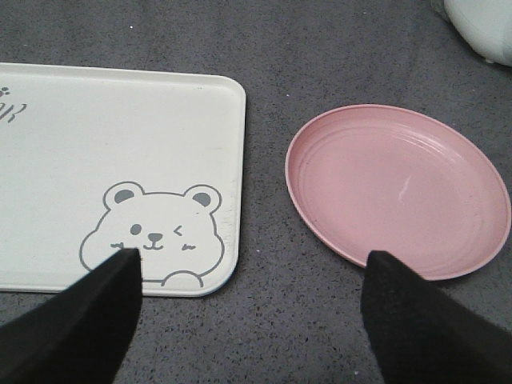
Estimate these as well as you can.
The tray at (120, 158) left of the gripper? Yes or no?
Yes.
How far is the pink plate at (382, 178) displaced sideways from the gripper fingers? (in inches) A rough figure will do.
Right by 5 inches.
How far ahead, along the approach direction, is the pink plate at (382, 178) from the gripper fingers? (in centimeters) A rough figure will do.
About 26 centimeters.
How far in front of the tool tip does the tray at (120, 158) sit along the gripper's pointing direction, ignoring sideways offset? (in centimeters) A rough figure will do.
About 27 centimeters.
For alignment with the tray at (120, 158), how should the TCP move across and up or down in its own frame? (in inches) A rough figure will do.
Left by 5 inches and down by 2 inches.
